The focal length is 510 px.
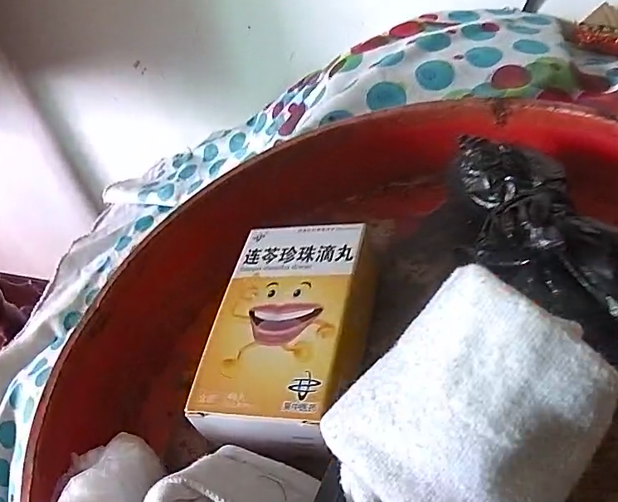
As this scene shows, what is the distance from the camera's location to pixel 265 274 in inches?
7.69

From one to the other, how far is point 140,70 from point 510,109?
509mm

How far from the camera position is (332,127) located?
248mm

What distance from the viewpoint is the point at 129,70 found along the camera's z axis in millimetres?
602

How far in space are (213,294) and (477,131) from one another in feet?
0.49

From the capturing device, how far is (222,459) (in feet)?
0.45

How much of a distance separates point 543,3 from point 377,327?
32.2cm

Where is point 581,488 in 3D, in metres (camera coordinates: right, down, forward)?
(0.085, 0.075, 0.132)

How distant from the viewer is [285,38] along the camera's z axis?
489 mm

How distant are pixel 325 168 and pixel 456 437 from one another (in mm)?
189

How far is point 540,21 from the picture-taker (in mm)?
341

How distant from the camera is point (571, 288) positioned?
0.16 m

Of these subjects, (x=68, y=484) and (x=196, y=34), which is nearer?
(x=68, y=484)

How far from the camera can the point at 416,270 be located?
0.714 ft

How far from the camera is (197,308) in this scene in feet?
0.77

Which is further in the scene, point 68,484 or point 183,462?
point 183,462

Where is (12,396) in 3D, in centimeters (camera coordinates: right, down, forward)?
(-28.5, 11.4, 40.7)

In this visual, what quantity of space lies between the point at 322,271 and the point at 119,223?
478 millimetres

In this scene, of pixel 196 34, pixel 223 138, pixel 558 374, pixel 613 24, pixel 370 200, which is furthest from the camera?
pixel 223 138

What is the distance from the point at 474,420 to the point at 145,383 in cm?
16.9

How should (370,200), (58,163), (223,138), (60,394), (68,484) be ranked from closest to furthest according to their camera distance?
(68,484) → (60,394) → (370,200) → (223,138) → (58,163)

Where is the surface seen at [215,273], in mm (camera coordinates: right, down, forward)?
(-45, 9, 243)

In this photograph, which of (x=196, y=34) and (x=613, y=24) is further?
(x=196, y=34)
